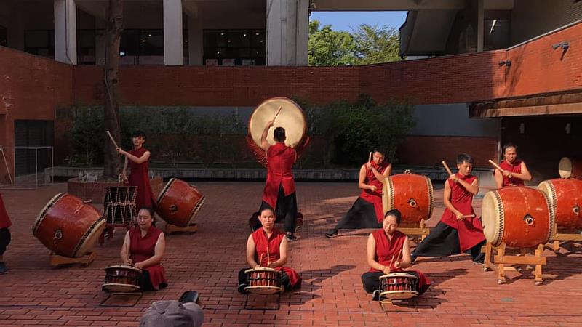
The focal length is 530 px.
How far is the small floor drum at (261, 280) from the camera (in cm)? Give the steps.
Endpoints: (244, 288), (283, 288)
True size ≈ 38.5 cm
Apparent size = 283 - 244 = 39 px
Depth = focal length · true size / apparent size = 530 · 38.5 / 39 = 523.2 cm
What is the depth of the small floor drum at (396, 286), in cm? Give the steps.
Endpoints: (379, 286), (418, 286)
True size ≈ 38.0 cm
Apparent size = 418 - 379 = 39 px
Depth = focal length · true size / apparent size = 530 · 38.0 / 39 = 516.4 cm
